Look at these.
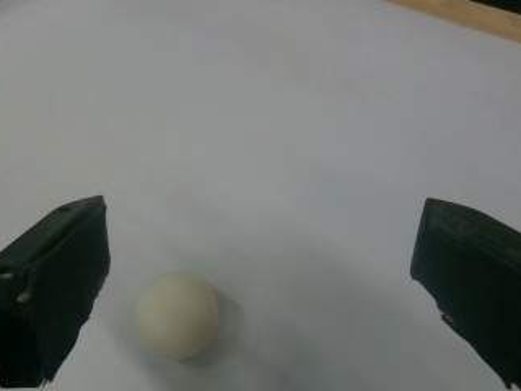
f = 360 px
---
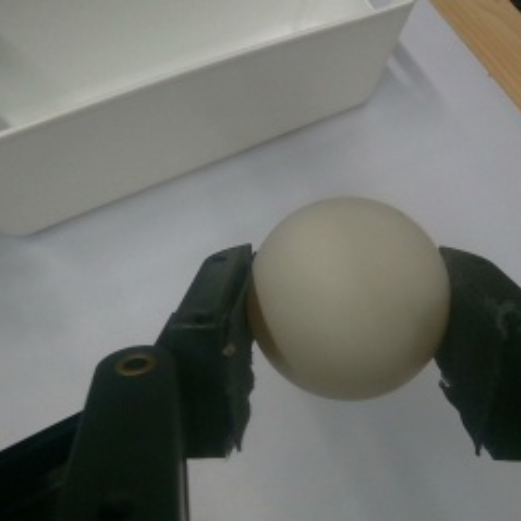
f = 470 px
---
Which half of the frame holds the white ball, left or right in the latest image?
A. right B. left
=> A
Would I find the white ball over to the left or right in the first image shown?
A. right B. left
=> B
